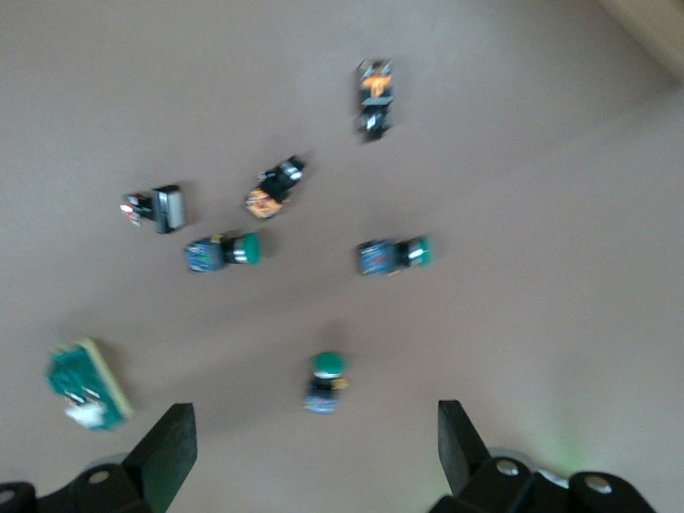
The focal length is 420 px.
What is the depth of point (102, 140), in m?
0.452
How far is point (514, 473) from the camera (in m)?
0.101
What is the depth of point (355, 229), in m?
0.493
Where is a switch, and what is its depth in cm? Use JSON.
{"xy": [86, 387], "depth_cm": 50.6}
